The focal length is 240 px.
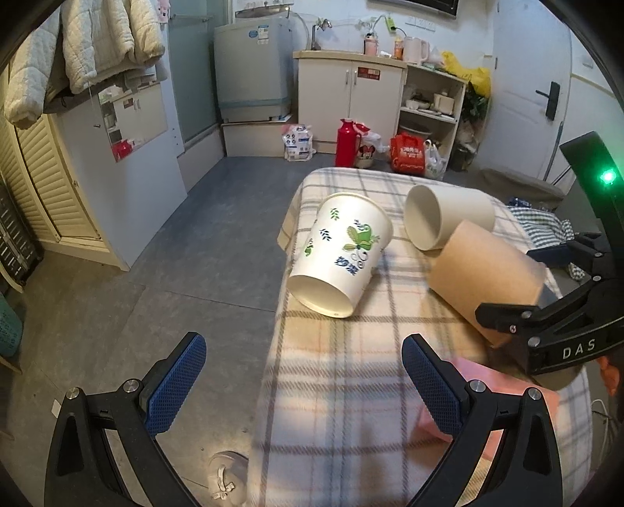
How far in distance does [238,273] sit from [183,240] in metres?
0.37

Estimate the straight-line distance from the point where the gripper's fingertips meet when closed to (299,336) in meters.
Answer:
0.05

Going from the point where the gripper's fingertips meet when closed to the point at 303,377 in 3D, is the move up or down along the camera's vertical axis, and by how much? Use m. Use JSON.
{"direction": "down", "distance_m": 0.043}

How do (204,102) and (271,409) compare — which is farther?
(204,102)

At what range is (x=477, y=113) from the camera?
1.18m

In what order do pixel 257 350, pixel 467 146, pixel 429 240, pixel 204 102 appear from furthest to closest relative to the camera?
pixel 467 146, pixel 204 102, pixel 257 350, pixel 429 240

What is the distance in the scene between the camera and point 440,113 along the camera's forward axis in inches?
51.73

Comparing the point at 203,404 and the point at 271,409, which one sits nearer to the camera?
the point at 271,409

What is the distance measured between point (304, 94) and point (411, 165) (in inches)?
34.60

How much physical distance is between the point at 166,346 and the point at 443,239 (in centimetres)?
81.9

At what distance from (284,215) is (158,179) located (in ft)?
2.25

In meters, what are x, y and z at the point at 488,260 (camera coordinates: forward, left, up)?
(0.142, -0.140, 0.005)

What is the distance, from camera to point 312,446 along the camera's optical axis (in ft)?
0.41

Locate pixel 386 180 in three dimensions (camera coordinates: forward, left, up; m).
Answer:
(0.349, -0.133, 0.138)

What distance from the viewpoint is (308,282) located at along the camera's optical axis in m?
0.17

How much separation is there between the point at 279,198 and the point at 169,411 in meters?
1.26

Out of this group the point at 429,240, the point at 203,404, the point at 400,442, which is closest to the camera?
the point at 400,442

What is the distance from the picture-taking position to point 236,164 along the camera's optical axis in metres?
1.58

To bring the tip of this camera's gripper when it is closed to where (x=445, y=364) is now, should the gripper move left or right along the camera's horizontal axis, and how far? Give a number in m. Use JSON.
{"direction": "right", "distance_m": 0.056}

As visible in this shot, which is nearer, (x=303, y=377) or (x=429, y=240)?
(x=303, y=377)

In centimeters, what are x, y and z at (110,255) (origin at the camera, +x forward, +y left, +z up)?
(85.0, 89.2, 5.5)

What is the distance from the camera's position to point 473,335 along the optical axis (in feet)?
0.57

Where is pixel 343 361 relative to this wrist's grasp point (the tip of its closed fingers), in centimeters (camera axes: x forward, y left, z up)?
(3.5, -3.0, -3.5)

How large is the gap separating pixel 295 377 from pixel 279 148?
1.73 metres

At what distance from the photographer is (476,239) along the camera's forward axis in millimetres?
152

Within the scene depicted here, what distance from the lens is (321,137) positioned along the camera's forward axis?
1571mm

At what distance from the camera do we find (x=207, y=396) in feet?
1.94
